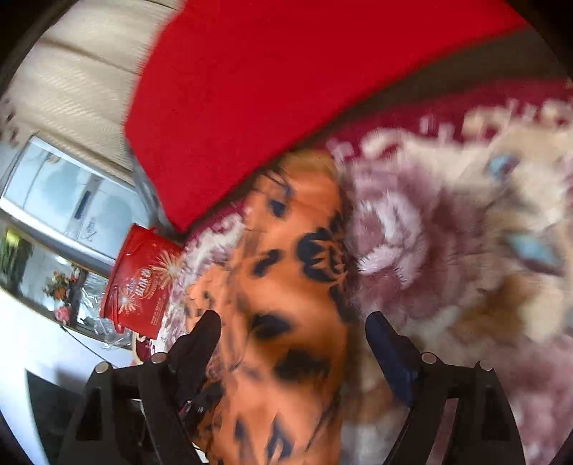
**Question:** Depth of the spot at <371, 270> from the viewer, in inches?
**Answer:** Estimated at 5.6 in.

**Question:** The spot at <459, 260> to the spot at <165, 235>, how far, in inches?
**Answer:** Roughly 35.6 in.

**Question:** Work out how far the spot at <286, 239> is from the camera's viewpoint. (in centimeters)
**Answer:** About 13.3 cm from the camera.

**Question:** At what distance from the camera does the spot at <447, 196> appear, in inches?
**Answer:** Looks like 4.9 in.

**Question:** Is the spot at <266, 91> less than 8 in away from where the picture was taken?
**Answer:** No.

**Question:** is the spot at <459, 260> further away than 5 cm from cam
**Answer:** Yes.

